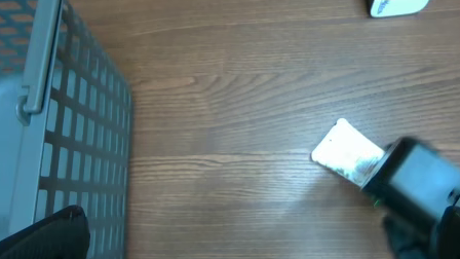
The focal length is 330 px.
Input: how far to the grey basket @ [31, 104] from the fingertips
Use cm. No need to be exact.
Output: 21
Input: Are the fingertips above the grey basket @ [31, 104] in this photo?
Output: no
